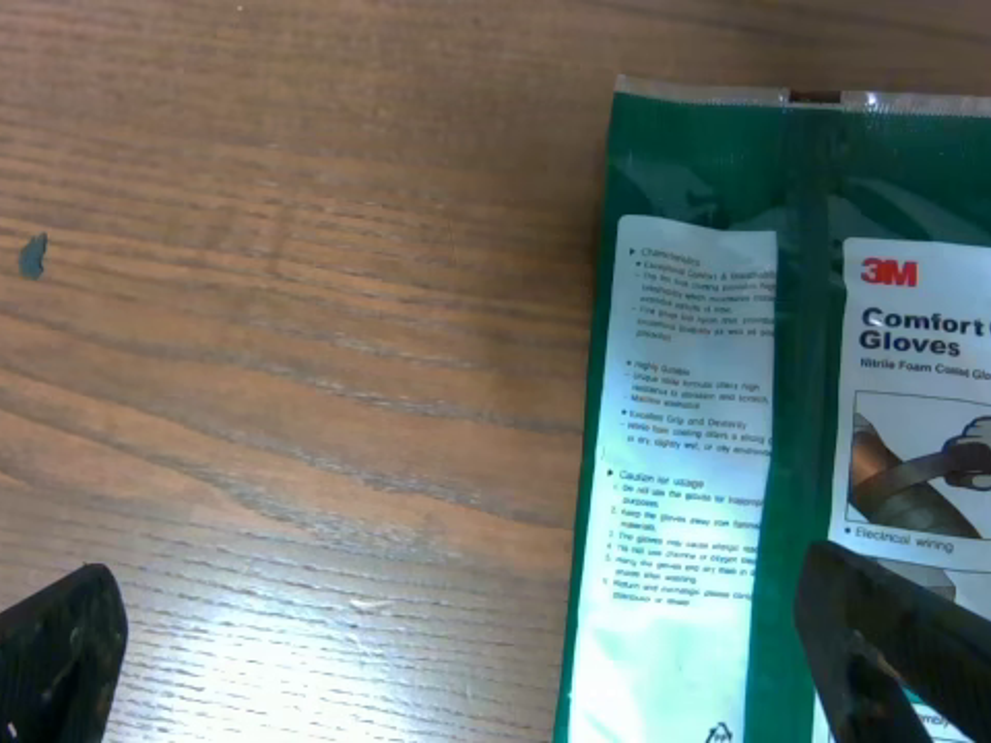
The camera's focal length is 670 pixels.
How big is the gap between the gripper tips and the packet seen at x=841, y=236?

approx. 180 millimetres

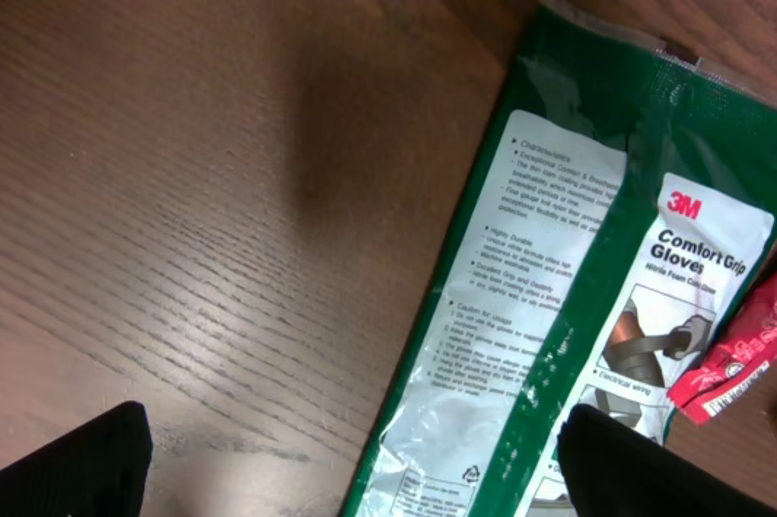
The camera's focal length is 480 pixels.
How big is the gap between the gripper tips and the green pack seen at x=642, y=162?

approx. 167 millimetres

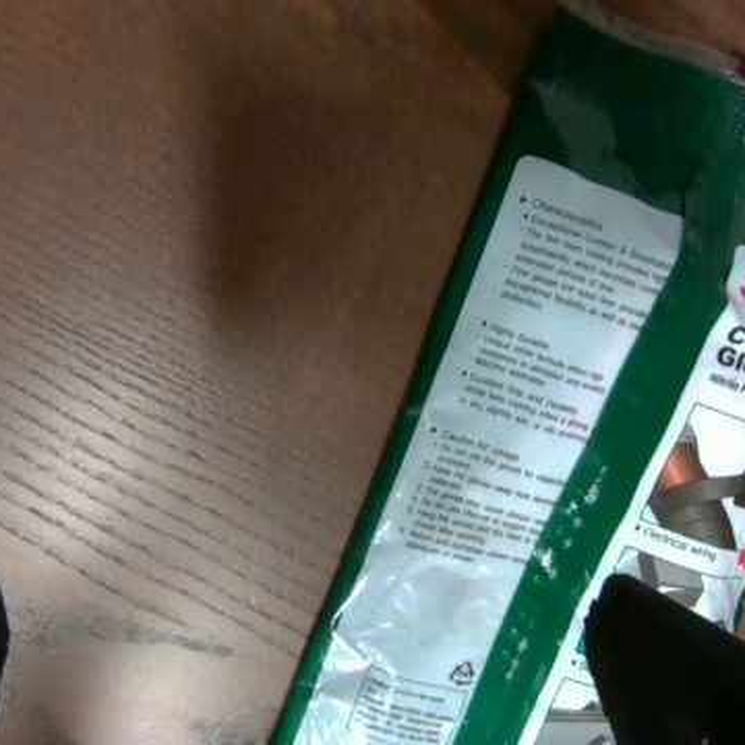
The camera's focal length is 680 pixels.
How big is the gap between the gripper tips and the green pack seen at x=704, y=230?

approx. 167 millimetres

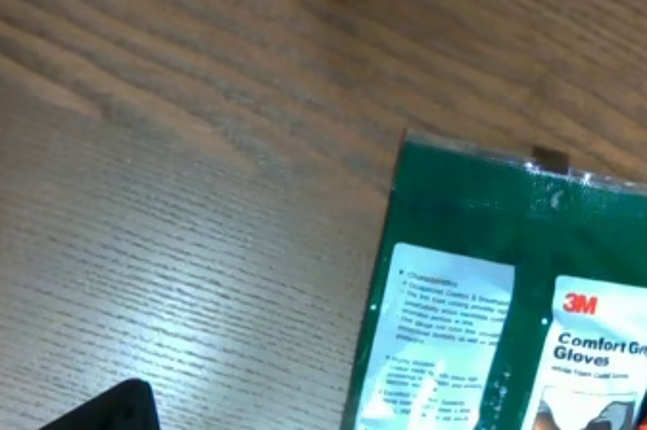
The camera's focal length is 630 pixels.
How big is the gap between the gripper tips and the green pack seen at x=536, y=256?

approx. 170 millimetres

